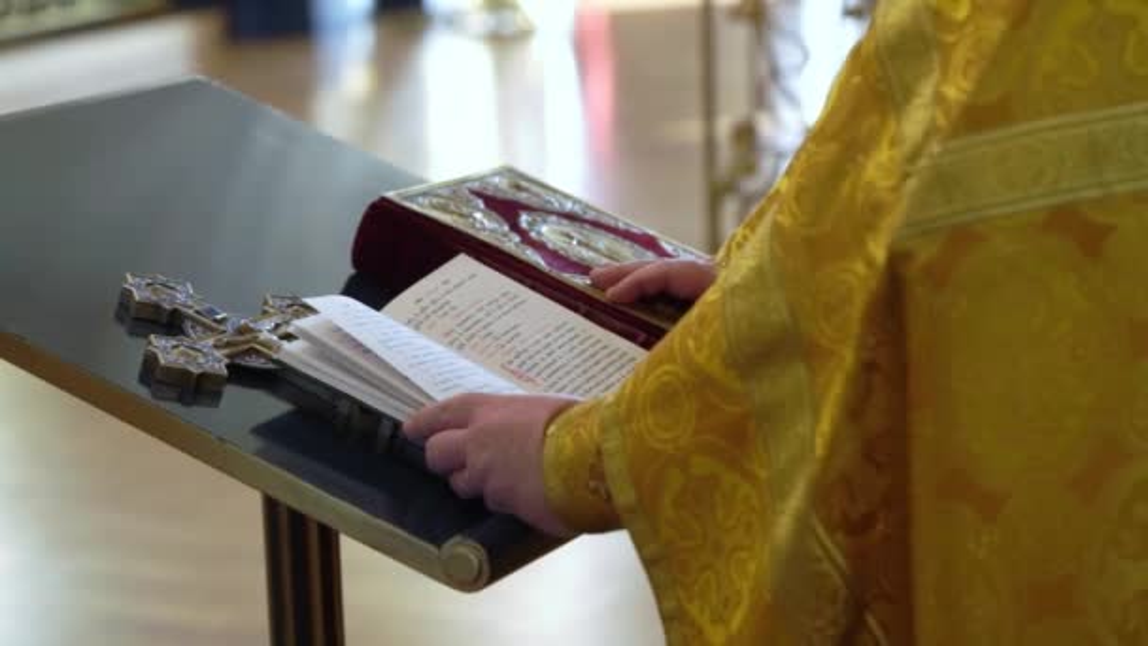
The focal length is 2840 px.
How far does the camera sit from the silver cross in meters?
1.93 metres
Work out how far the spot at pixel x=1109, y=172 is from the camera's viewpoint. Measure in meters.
1.58 metres
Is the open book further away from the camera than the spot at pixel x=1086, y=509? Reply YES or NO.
YES
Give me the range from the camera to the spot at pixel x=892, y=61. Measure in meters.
1.61 metres
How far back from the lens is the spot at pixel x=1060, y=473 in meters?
1.59 metres
